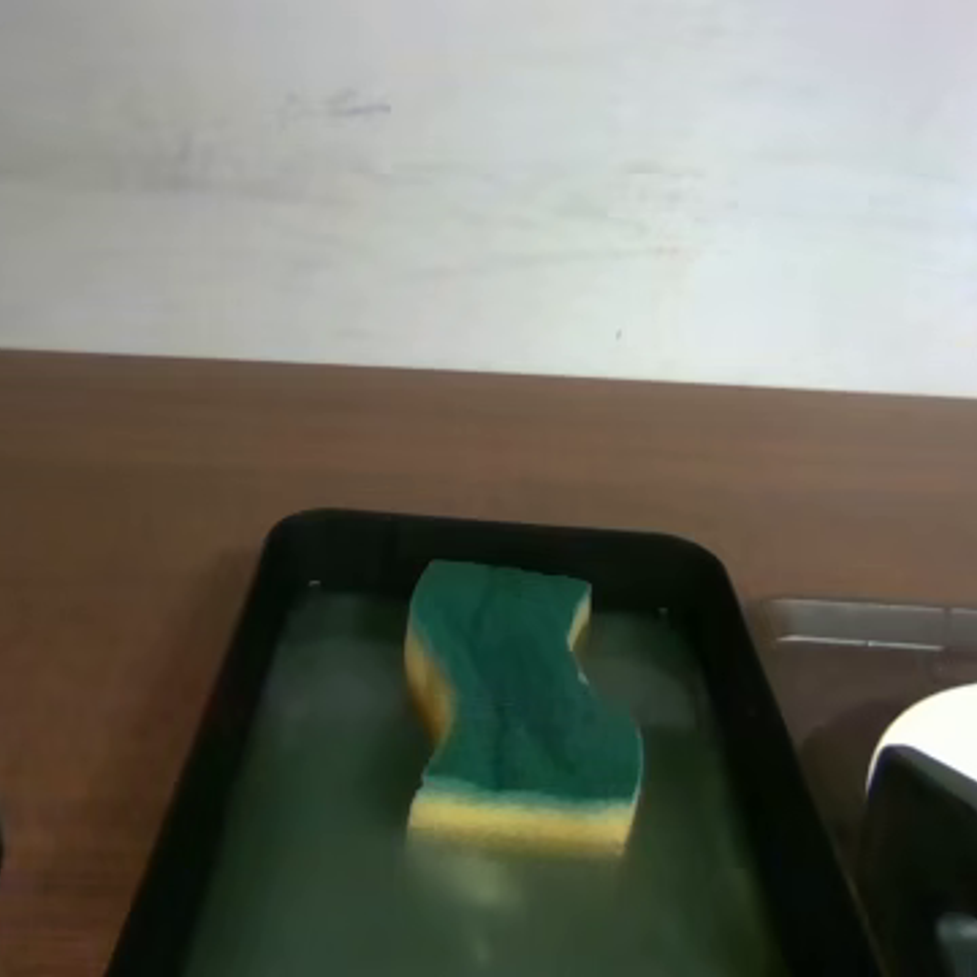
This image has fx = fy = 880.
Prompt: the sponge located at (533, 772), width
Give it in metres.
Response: Approx. 0.070 m

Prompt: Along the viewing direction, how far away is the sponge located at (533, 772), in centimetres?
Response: Approx. 27.7 cm

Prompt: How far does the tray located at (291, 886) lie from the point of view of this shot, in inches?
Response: Approx. 10.3 in

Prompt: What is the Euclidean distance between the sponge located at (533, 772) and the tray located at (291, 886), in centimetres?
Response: Approx. 8.1 cm

